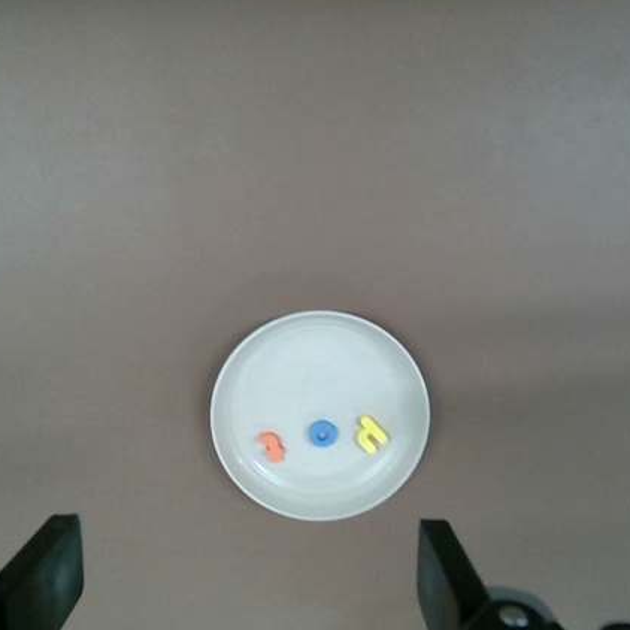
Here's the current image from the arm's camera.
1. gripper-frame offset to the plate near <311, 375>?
Shift 0.031 m right, 0.033 m down and 0.372 m forward.
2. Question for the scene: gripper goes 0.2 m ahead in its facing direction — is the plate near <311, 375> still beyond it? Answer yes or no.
Yes.
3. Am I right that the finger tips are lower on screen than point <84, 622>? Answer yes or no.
No.
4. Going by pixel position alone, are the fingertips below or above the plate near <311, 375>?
In the picture, the fingertips are below the plate near <311, 375>.
